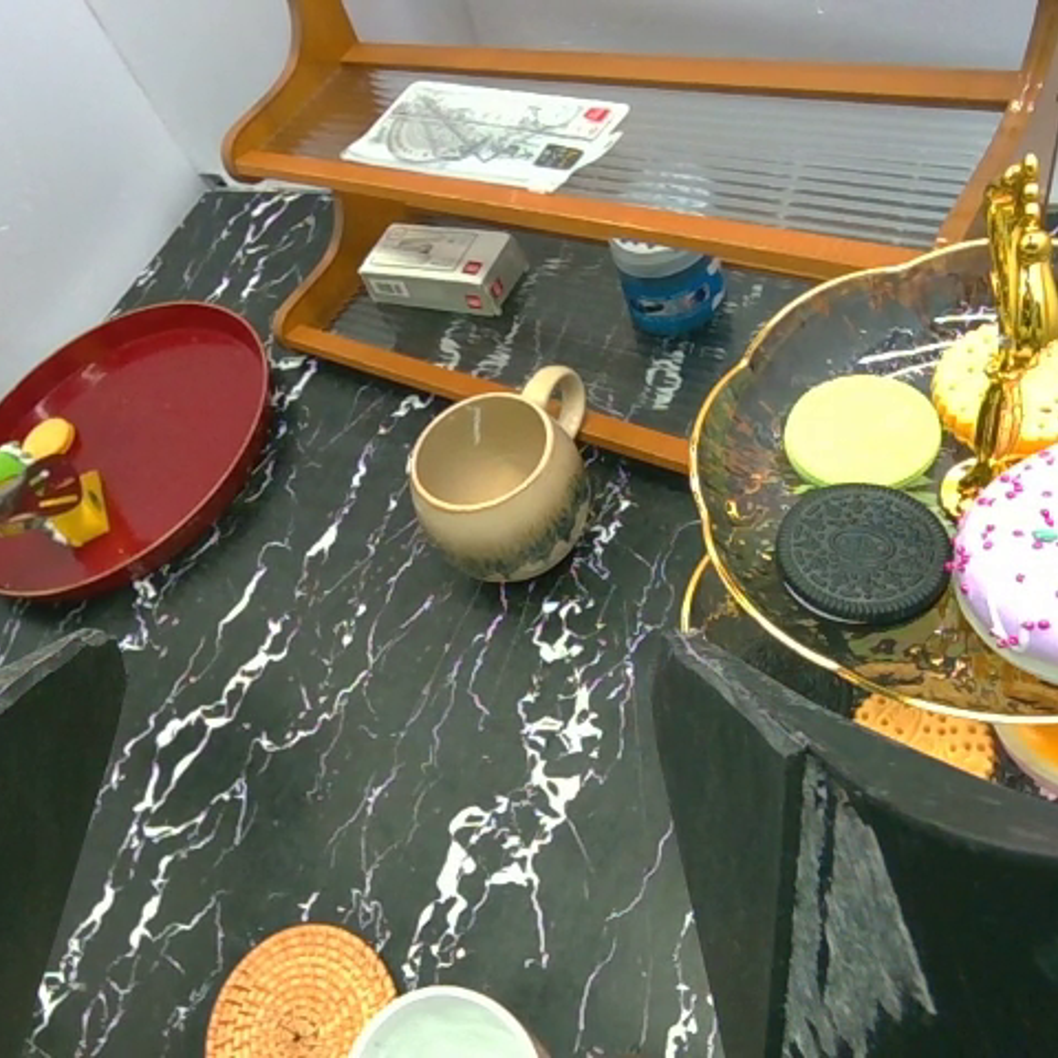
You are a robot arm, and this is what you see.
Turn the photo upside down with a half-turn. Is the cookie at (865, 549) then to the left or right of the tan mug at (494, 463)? left
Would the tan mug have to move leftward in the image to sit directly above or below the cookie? no
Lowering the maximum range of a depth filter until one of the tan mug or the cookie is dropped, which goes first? the tan mug
